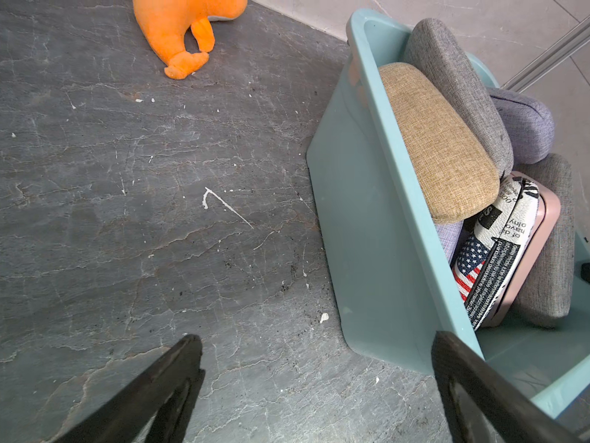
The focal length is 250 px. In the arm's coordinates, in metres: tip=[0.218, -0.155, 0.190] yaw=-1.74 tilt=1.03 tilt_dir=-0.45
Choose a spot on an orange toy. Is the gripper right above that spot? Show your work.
Orange toy: pixel (166, 19)
Where the gripper would land: (240, 354)
Offset right in the image ~ -0.148 m
Offset up in the image ~ 0.339 m
Image right, in the arm's axes = (cos(yaw), sin(yaw)) = (cos(-1.74), sin(-1.74)) = (-0.168, -0.986)
Image up, in the arm's axes = (-sin(yaw), cos(yaw)) = (0.986, -0.168)
Move = offset right * image right + offset up * image up = -0.148 * (-0.168, -0.986) + 0.339 * (0.986, -0.168) = (0.359, 0.089) m
Goal = tip + move = (0.218, -0.155) + (0.359, 0.089) = (0.577, -0.066) m
Length of the move = sqrt(0.359**2 + 0.089**2) = 0.370 m
Lined up (within 0.02 m)? 0.370 >= 0.02, so no
